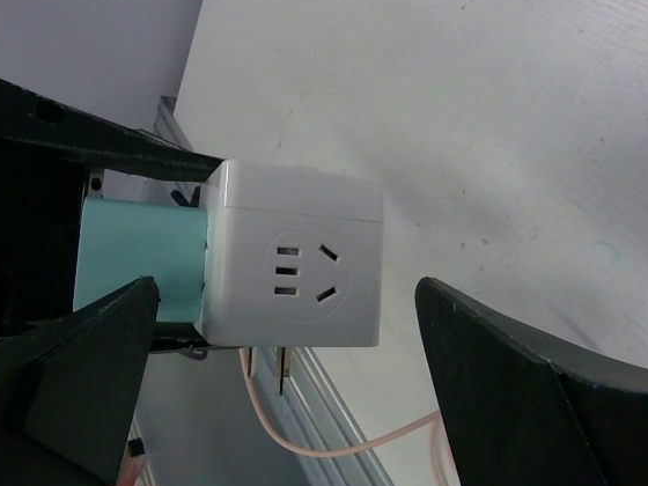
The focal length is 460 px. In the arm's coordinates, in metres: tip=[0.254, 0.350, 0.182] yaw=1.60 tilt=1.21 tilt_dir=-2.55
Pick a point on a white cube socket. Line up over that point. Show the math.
White cube socket: at (293, 273)
Where the gripper would land: (298, 285)
Error right in the picture ≈ 0.002 m
Error up in the picture ≈ 0.004 m
Picture right, in the arm's axes = (cos(yaw), sin(yaw)) = (cos(1.60), sin(1.60)) = (-0.029, 1.000)
Picture up, in the arm's axes = (-sin(yaw), cos(yaw)) = (-1.000, -0.029)
Move = error right × picture right + error up × picture up = 0.002 × (-0.029, 1.000) + 0.004 × (-1.000, -0.029) = (-0.004, 0.002) m
Goal = tip + move = (0.254, 0.350) + (-0.004, 0.002) = (0.250, 0.352) m
Distance to move = √((-0.004)² + 0.002²) = 0.004 m
Lined up to begin with (within 0.02 m)? 0.004 < 0.02, so yes
